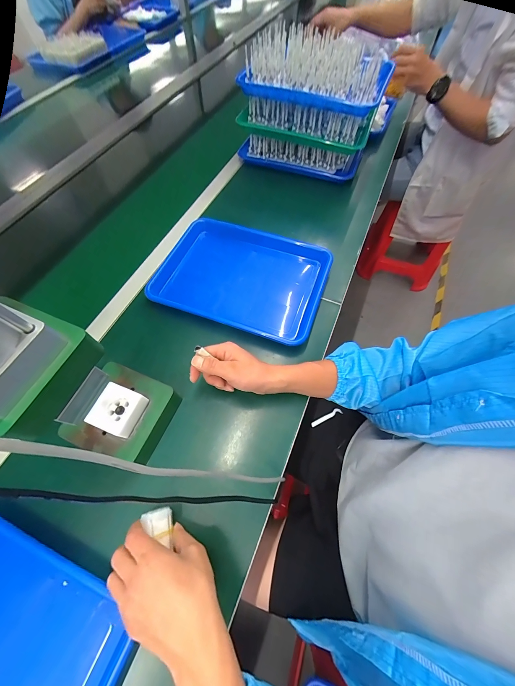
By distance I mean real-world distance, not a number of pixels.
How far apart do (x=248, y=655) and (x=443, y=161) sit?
5.137ft

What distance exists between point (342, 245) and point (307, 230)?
145mm

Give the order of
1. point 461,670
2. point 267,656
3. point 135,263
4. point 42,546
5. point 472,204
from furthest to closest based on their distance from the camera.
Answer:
point 135,263 → point 472,204 → point 267,656 → point 42,546 → point 461,670

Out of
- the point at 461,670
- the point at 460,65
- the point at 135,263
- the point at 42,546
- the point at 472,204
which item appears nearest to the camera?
the point at 461,670

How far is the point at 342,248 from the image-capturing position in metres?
0.981

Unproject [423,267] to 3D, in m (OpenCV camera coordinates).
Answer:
(0.852, -0.389, 1.329)

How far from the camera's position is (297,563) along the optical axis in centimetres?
48.6

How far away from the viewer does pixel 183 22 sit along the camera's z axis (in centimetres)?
158.8

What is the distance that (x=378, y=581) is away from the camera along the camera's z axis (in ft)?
1.092

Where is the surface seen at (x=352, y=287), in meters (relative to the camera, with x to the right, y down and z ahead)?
(0.548, -0.317, 1.487)

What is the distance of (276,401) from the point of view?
1.398ft

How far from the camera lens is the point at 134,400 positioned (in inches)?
14.76

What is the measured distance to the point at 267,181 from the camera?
804 mm

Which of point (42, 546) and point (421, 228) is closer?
point (42, 546)

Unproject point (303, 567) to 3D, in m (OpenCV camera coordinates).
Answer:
(0.086, 0.417, 0.480)

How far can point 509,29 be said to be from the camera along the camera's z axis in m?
0.667

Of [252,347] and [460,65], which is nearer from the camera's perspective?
[252,347]

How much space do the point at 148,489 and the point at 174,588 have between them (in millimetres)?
137

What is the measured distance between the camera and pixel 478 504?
0.689 feet

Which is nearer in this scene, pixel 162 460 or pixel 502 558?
pixel 502 558

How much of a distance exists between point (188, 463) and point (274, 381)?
0.597ft

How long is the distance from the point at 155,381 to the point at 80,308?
5.387 ft

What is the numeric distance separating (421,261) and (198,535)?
74.55 inches
